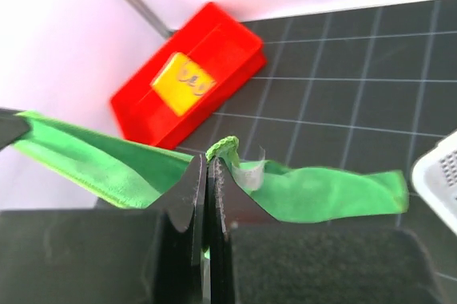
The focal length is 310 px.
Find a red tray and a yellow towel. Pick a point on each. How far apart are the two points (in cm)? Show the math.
Red tray: at (204, 45), depth: about 96.4 cm
Yellow towel: at (184, 81), depth: about 90.2 cm
Difference in the image plane: about 13.5 cm
Depth difference = 96.4 - 90.2 = 6.2 cm
Total distance = sqrt(difference in the image plane^2 + depth difference^2) = sqrt(13.5^2 + 6.2^2) = 14.9 cm
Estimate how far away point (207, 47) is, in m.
0.951
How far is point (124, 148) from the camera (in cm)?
21.9
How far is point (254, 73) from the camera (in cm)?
79.2
